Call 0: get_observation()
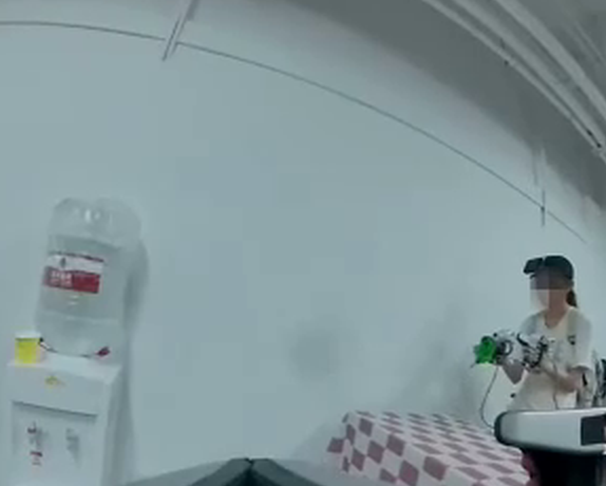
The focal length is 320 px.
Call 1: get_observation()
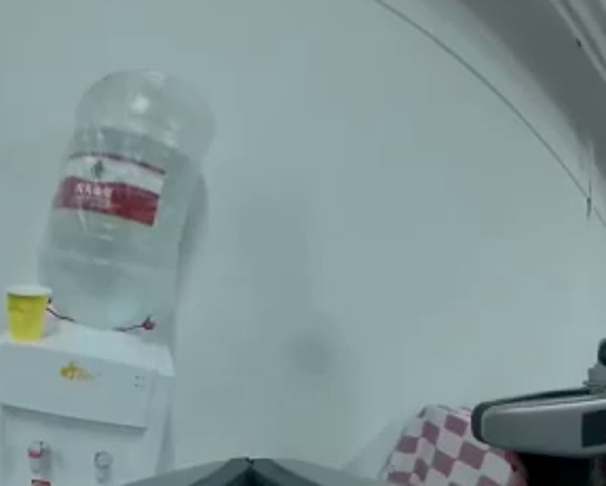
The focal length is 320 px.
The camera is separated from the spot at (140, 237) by 0.48 meters.
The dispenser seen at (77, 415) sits 0.35 meters from the camera.
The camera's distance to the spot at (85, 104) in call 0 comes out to 1.02 meters.
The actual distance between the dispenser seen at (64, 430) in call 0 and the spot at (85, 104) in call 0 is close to 1.14 meters.
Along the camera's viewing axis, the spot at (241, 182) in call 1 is 0.81 meters out.
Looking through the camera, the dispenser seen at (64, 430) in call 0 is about 0.61 meters away.
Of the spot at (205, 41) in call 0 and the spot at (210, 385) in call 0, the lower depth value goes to the spot at (210, 385) in call 0.
